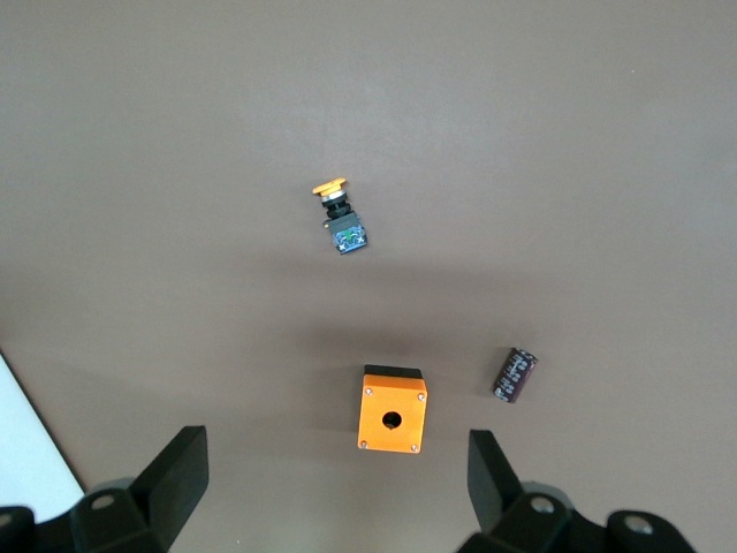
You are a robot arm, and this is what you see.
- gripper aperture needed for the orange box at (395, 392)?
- 2.7 in
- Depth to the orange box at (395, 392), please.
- 19.5 in
